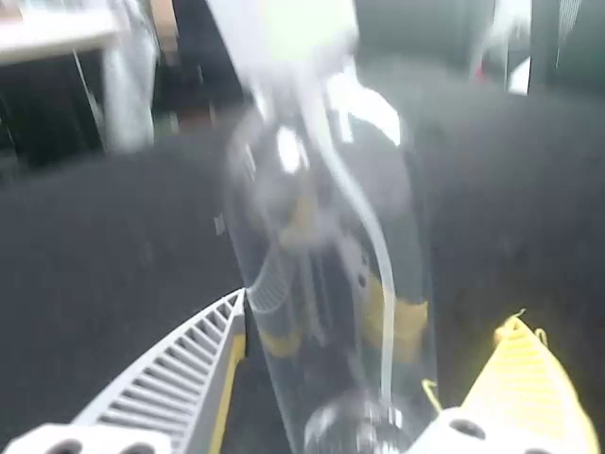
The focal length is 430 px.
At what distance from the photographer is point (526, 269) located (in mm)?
204

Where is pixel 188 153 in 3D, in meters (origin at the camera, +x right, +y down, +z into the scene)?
(-0.082, -0.053, 0.341)

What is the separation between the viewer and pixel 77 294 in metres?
0.208

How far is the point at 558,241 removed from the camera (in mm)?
220

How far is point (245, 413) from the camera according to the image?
5.84 inches

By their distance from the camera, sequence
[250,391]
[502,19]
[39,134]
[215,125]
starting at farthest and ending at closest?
[502,19]
[39,134]
[215,125]
[250,391]

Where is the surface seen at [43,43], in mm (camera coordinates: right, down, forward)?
(-601, -427, 1041)

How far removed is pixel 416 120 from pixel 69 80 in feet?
3.477

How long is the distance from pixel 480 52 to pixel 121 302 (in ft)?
6.866

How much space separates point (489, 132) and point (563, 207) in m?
0.111

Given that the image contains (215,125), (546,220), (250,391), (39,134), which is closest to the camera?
(250,391)

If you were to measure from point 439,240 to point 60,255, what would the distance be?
0.666 ft

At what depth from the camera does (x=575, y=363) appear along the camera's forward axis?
0.518 feet

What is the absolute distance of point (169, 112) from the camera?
5.461 feet

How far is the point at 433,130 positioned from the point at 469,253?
163 millimetres

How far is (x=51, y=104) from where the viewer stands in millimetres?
1148

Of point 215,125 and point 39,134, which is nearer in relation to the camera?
point 215,125

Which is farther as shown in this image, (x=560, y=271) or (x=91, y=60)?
(x=91, y=60)

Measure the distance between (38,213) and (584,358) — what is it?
11.79 inches

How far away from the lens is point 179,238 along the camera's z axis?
242mm

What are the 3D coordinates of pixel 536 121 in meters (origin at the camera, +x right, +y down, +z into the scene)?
(0.198, -0.080, 0.350)

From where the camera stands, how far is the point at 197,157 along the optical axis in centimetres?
33.3
